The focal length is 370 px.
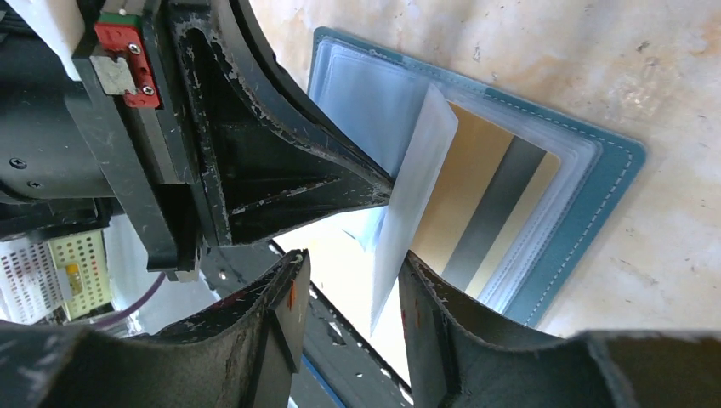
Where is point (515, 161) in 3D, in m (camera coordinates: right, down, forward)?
(0.058, -0.017, 0.137)

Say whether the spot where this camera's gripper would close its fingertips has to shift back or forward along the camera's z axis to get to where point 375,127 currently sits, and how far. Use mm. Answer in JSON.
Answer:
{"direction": "forward", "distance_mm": 33}

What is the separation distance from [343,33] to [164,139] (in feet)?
0.41

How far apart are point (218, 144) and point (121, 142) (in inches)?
1.18

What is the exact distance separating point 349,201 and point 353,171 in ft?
0.07

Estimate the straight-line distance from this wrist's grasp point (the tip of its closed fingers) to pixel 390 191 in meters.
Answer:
0.04

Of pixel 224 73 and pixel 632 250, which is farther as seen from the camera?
pixel 632 250

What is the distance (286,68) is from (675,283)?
0.21m

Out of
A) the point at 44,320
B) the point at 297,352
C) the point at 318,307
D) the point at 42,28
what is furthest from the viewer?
the point at 44,320

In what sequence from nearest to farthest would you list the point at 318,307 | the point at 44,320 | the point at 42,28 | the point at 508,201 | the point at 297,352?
1. the point at 42,28
2. the point at 297,352
3. the point at 508,201
4. the point at 318,307
5. the point at 44,320

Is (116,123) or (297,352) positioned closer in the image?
(116,123)

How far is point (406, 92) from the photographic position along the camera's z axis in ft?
0.54

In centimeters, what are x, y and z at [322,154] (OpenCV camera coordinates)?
(-1.4, -1.9, 13.5)

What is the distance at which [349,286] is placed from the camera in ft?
0.77

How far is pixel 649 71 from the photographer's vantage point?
0.363 ft

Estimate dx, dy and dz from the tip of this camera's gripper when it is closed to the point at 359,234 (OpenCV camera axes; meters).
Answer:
(0.003, -0.004, 0.069)

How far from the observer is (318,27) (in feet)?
0.66

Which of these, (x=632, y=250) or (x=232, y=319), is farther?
(x=632, y=250)

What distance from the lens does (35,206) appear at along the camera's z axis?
0.924 feet

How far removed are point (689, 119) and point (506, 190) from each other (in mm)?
57

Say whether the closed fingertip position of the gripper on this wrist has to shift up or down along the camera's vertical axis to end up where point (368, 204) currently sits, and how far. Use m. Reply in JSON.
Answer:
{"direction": "up", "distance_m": 0.021}

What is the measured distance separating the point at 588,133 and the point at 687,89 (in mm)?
27

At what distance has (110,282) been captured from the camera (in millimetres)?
761

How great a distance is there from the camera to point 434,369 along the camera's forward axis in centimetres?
7.6

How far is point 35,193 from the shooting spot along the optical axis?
0.11 m

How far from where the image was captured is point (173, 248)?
4.98 inches

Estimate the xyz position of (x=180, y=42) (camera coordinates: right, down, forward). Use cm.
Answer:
(-4.1, -3.8, 8.3)
